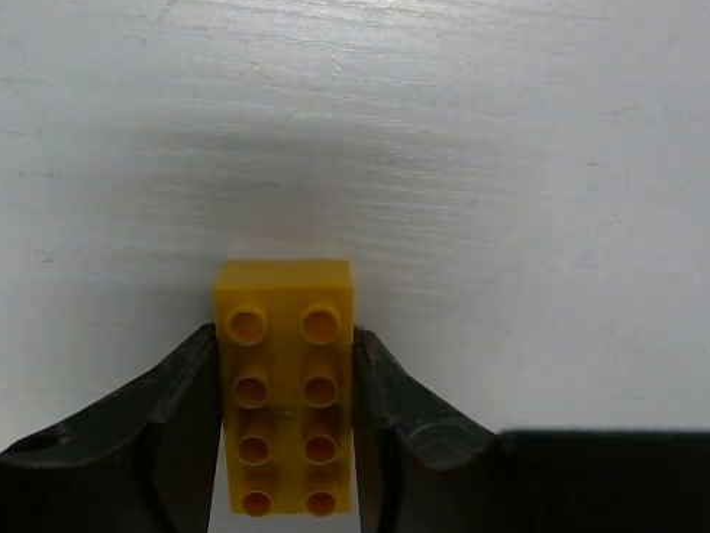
Between the spot at column 703, row 367 and the spot at column 447, row 155, the nearer to the camera turns out to be the spot at column 447, row 155.
The nearer to the camera, of the spot at column 435, row 406 and the spot at column 261, row 306, is the spot at column 435, row 406.
The spot at column 34, row 349 appears at a camera distance of 146 millimeters.
In camera coordinates, the spot at column 377, row 132 has a depth of 136 millimeters.
The spot at column 478, row 54 has a depth from the camera of 133 millimeters.
Between the spot at column 34, row 349 and the spot at column 435, row 406, the distance is 113 millimeters.
The distance of the spot at column 478, row 54 from the spot at column 261, row 306 is about 76 millimeters.
